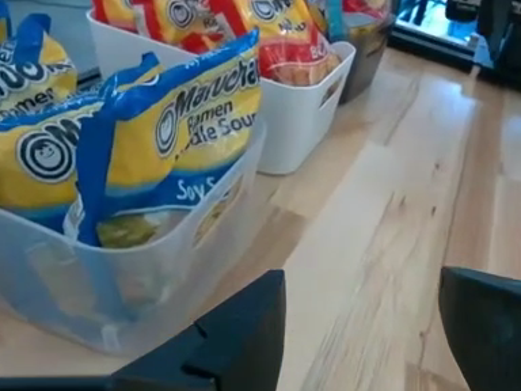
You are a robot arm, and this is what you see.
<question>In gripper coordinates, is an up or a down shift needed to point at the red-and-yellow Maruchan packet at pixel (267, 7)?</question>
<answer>Up.</answer>
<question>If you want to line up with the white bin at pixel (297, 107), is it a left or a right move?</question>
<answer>Left.</answer>
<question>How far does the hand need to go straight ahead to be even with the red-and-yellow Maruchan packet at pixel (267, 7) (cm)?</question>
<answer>26.1 centimeters.</answer>
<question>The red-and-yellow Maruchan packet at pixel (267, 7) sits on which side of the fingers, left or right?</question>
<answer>Left.</answer>
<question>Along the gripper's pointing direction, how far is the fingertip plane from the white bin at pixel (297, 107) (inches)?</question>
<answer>9.5 inches.</answer>
